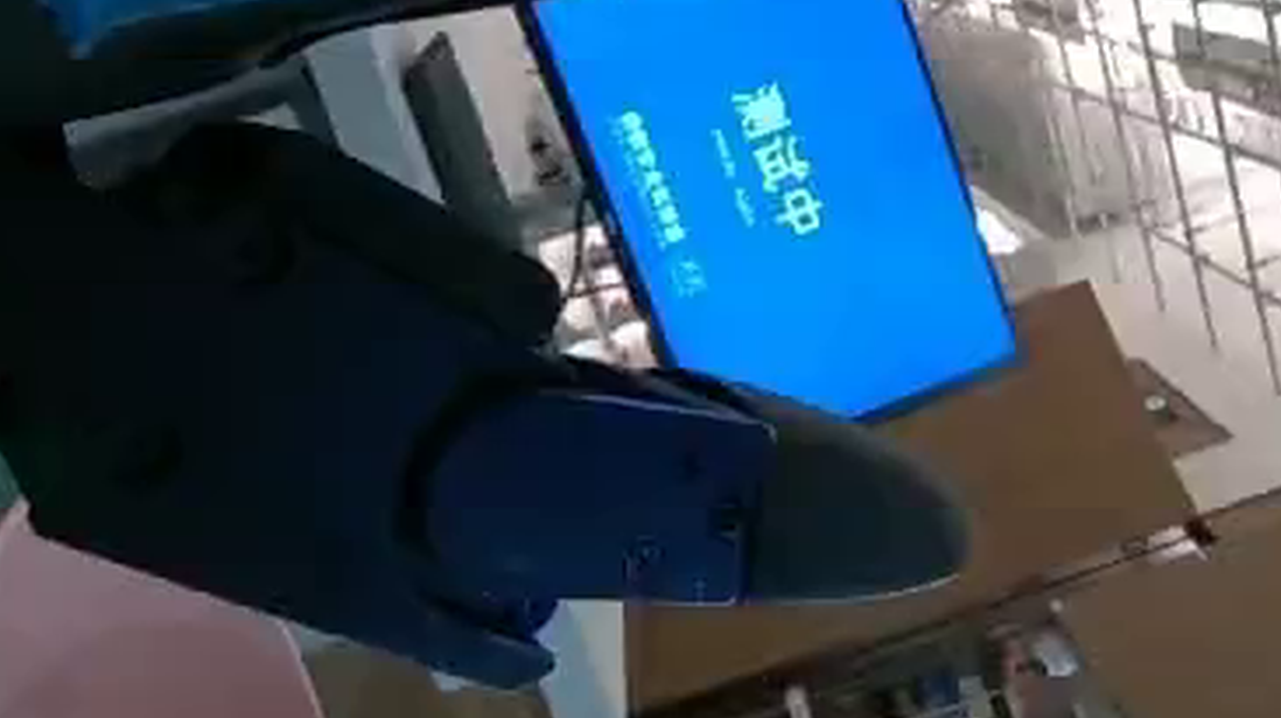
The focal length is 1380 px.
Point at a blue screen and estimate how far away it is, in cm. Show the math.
Pixel: (768, 173)
Edges: (614, 241), (943, 123)
Size in the image = √((943 − 614)² + (241 − 123)²) = 350 px
Real size ≈ 33.3 cm
Distance = focal length × real size ÷ size in the image = 1380 × 33.3 ÷ 350 = 131.3 cm
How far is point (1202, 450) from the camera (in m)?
4.444
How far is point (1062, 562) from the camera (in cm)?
349.8
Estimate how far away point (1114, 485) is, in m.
3.648
